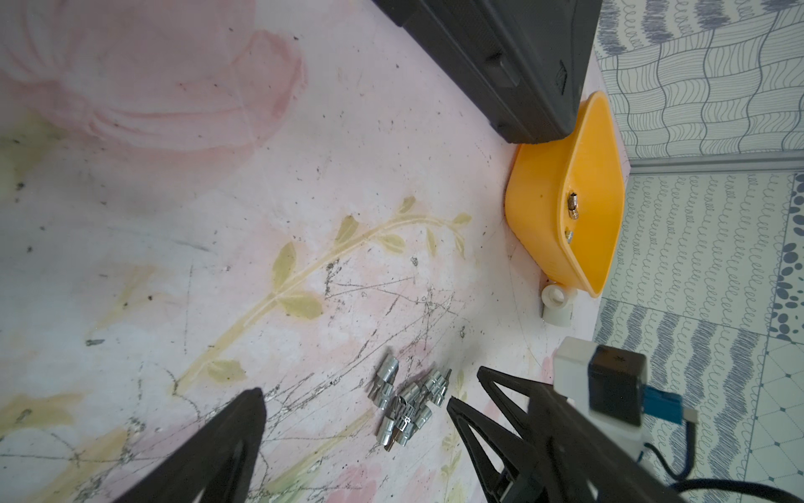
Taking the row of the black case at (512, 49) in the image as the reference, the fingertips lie below it.
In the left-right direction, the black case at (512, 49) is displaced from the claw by 7.5 cm right.
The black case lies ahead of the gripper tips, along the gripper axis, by 15.4 cm.
